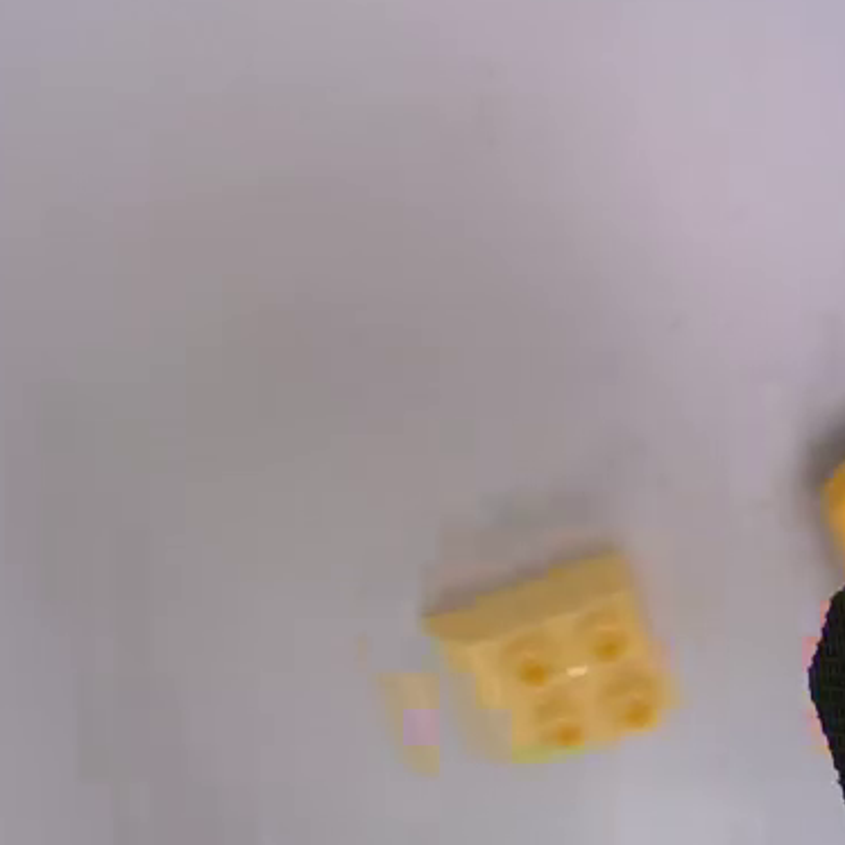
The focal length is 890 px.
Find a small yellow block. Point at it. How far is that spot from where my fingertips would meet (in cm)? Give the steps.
Where the fingertips would meet: at (390, 639), depth ≈ 9.5 cm
Small yellow block: at (560, 660), depth ≈ 18.5 cm
Forward = object depth − fingertip depth = 18.5 − 9.5 = 9.0 cm
Right of the fingertips ≈ 3.6 cm
Down from the fingertips ≈ 3.7 cm
Total distance = √(forward² + right² + down²) = √(9.0² + 3.6² + 3.7²) = 10.4 cm
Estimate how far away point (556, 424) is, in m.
0.197
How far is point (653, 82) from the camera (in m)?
0.181
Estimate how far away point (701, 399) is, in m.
0.192
